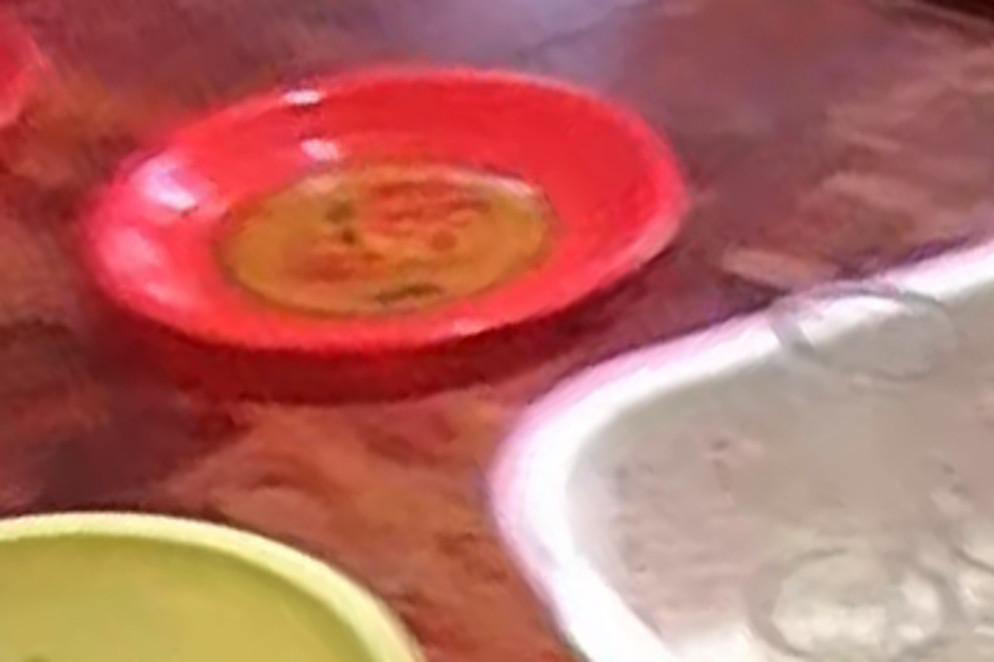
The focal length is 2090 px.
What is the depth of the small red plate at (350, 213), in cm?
97.7
